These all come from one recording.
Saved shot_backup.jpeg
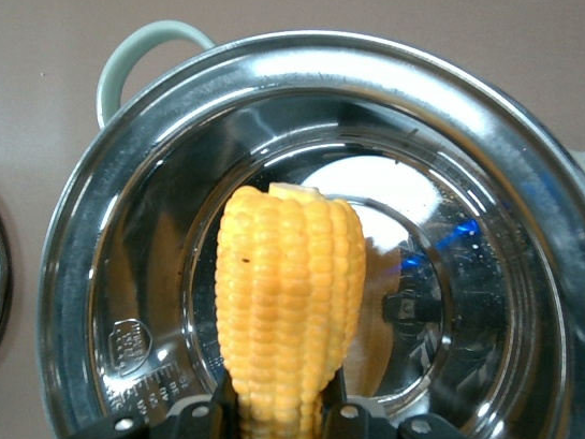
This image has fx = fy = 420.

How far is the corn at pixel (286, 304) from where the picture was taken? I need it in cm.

12.0 centimeters

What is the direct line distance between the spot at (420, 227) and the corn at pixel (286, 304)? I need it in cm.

12.5 centimeters

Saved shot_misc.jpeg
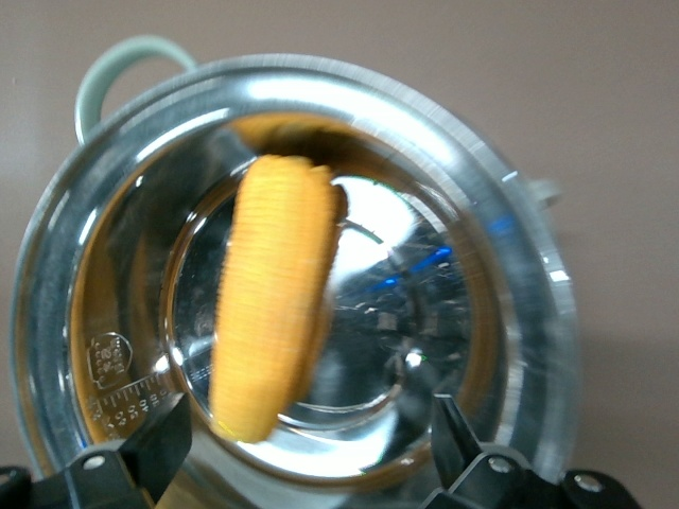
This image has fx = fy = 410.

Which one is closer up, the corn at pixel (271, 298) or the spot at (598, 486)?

The spot at (598, 486)

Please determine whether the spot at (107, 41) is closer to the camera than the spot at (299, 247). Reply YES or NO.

NO

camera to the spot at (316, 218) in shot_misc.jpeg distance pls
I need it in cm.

18.6 centimeters

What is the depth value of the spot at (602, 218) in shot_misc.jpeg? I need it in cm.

25.8 centimeters

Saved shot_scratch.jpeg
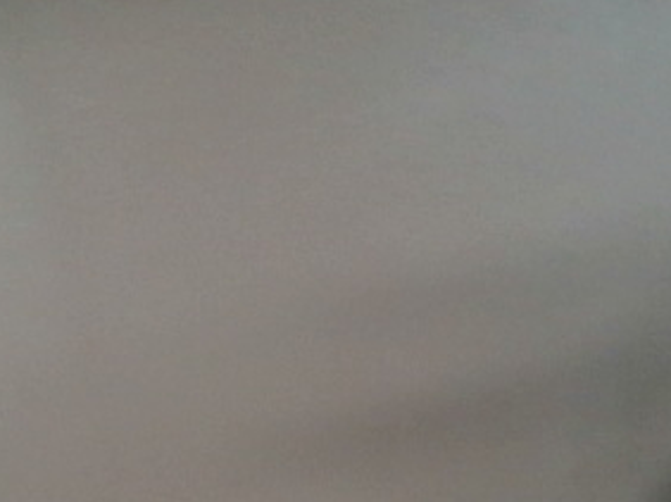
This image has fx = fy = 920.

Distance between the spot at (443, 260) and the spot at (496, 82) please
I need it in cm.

11.2 centimeters

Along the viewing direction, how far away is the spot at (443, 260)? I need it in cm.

59.0 centimeters

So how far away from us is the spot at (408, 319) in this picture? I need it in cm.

58.7 centimeters

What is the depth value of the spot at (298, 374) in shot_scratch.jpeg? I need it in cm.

57.4 centimeters

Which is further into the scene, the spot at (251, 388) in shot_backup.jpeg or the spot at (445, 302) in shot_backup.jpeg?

The spot at (445, 302) in shot_backup.jpeg

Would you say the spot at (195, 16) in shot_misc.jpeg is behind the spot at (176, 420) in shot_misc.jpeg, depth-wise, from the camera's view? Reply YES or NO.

YES

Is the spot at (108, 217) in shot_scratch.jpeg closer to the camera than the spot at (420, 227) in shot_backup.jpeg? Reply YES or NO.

NO

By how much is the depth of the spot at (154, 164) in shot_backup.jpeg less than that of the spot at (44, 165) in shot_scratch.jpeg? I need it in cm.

34.3 centimeters

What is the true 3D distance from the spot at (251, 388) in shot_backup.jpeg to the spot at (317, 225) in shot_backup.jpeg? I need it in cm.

5.3 centimeters

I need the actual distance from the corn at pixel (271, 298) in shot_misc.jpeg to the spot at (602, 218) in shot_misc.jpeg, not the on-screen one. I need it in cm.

21.4 centimeters

